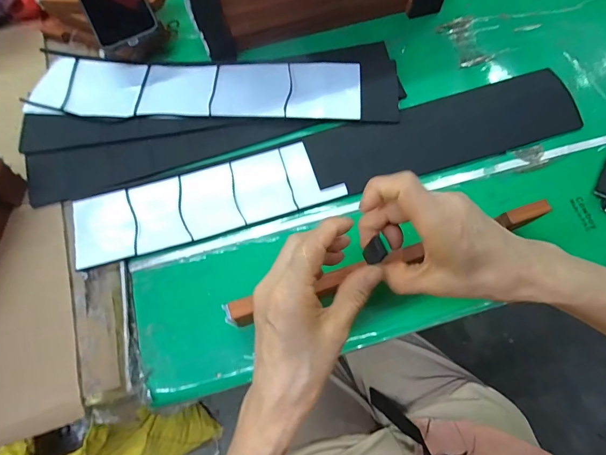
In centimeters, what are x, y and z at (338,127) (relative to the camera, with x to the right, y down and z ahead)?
(4.7, -12.9, 46.4)

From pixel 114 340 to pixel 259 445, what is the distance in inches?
10.22

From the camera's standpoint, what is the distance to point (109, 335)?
39.9 centimetres

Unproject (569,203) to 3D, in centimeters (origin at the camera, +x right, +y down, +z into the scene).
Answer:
(32.6, -3.0, 42.3)

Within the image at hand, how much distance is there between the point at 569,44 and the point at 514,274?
48.1 cm

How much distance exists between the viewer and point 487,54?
0.495 meters

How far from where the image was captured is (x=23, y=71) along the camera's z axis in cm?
54.7

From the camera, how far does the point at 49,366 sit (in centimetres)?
38.7

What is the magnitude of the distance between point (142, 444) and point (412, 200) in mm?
848

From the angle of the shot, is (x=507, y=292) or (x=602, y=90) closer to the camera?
(x=507, y=292)

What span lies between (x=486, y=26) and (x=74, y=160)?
59.4cm

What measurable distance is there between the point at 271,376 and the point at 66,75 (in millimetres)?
519

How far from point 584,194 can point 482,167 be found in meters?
0.123

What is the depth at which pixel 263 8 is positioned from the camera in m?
0.479

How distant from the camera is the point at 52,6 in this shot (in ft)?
1.632

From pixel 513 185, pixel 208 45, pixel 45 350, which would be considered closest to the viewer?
pixel 45 350

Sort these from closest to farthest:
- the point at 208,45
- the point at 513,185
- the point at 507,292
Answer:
1. the point at 507,292
2. the point at 513,185
3. the point at 208,45

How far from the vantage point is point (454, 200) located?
0.220 meters

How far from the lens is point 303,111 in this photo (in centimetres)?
47.0

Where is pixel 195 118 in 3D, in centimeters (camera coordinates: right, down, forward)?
(-13.9, -14.2, 47.5)

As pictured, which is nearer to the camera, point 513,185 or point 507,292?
point 507,292

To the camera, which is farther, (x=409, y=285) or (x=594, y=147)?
(x=594, y=147)

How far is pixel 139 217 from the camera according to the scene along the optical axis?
439mm
